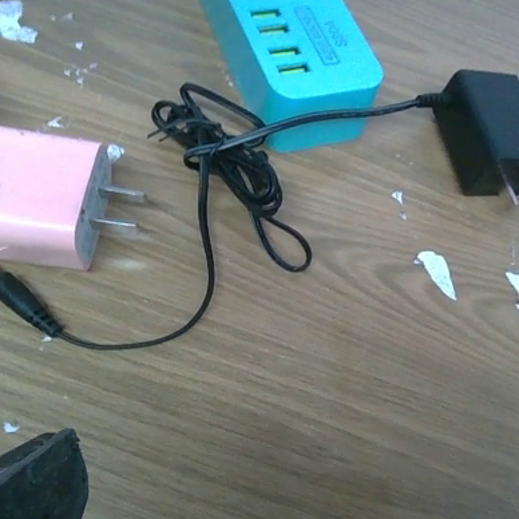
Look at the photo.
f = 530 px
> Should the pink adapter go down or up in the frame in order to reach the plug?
Up.
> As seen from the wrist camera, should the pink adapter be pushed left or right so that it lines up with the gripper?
Right.
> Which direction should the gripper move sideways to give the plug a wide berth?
Left.
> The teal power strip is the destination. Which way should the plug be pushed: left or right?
Left.
